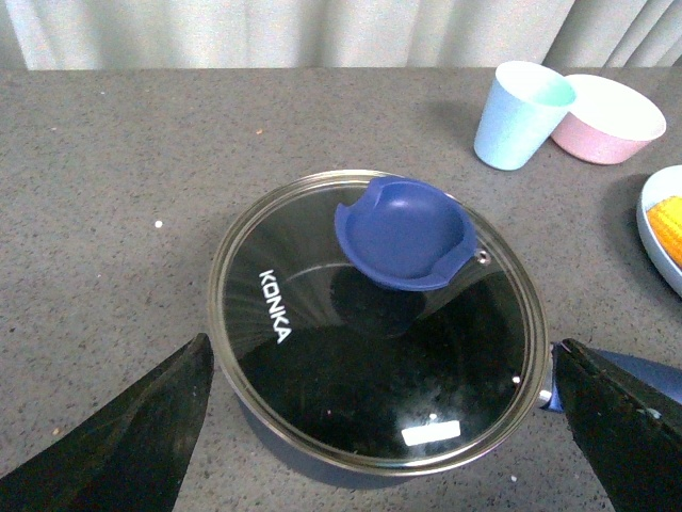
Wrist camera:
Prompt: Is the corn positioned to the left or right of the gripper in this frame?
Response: Right

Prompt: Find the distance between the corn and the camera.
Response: Roughly 364mm

